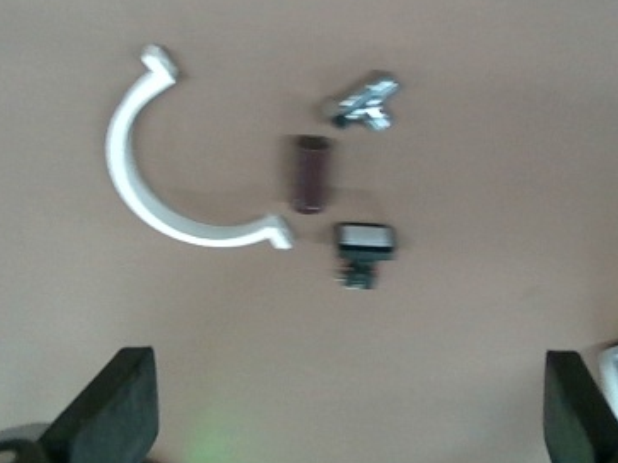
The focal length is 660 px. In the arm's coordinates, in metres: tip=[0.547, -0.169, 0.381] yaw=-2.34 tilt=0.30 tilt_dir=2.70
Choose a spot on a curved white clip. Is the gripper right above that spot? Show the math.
Curved white clip: at (271, 228)
Spot straight below the gripper: (327, 39)
Gap right in the picture ≈ -0.056 m
Gap up in the picture ≈ -0.159 m
Picture right, in the arm's axes = (cos(yaw), sin(yaw)) = (cos(-2.34), sin(-2.34)) = (-0.696, -0.718)
Picture up, in the arm's axes = (-sin(yaw), cos(yaw)) = (0.718, -0.696)
Move = gap right × picture right + gap up × picture up = -0.056 × (-0.696, -0.718) + (-0.159) × (0.718, -0.696) = (-0.075, 0.151) m
New position = tip + move = (0.547, -0.169) + (-0.075, 0.151) = (0.472, -0.018) m
Length of the move = √((-0.075)² + 0.151²) = 0.169 m
Lined up (within 0.02 m)? 0.169 ≥ 0.02, so no
